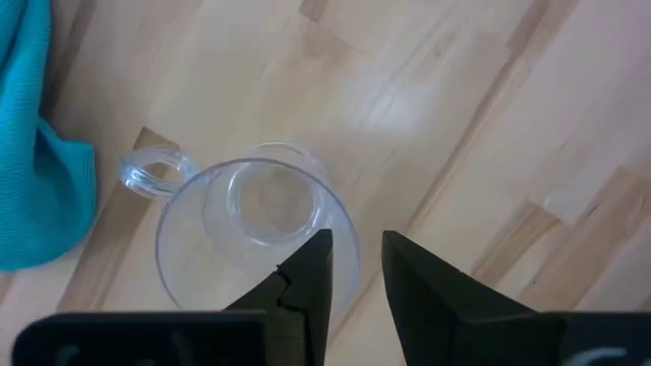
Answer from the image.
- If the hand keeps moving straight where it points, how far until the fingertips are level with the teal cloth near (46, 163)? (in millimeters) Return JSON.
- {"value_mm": 63}
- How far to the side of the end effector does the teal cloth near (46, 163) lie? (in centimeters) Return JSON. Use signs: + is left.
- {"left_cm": 15.4}
